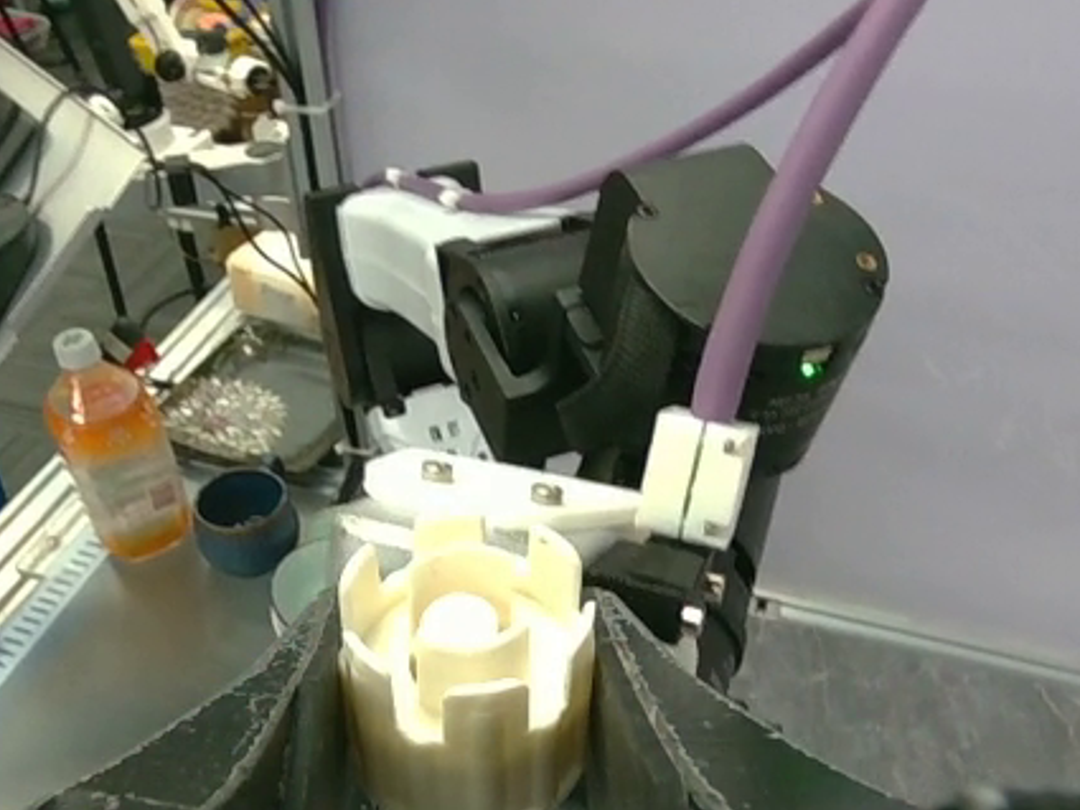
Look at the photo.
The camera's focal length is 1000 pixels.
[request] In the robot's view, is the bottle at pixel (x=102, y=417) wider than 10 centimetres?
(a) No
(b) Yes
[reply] (a)
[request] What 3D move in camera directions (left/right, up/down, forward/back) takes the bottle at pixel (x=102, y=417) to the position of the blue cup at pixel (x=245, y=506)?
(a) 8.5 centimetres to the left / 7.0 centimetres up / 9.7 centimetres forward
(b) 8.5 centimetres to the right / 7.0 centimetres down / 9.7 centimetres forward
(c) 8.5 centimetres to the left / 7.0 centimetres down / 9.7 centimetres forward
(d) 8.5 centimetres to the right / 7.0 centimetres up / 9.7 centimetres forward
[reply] (b)
